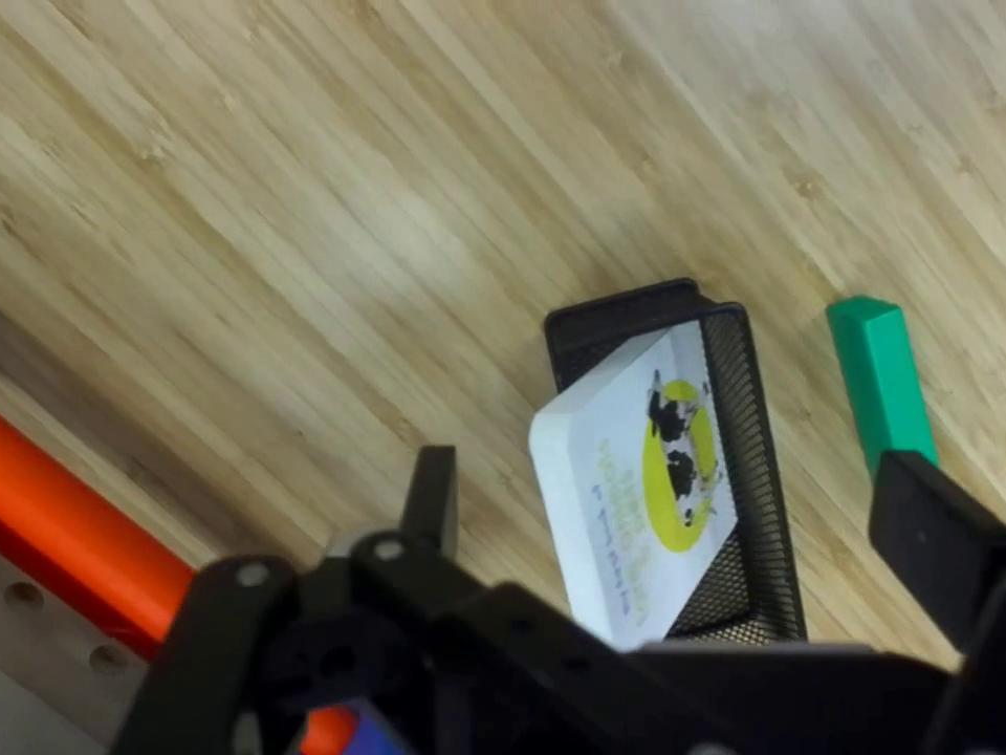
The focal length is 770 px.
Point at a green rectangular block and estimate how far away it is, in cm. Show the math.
Position in the image: (865, 318)
Edge pixels: (847, 393), (917, 374)
Span in the image = √((917 - 847)² + (393 - 374)²) = 73 px
True span ≈ 2.8 cm
Distance from the camera = focal length × true span / span in the image = 770 × 2.8 / 73 = 29.5 cm
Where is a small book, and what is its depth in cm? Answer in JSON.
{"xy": [627, 441], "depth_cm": 23.3}
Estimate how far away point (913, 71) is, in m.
0.273
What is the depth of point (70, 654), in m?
0.312
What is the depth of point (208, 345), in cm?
27.9
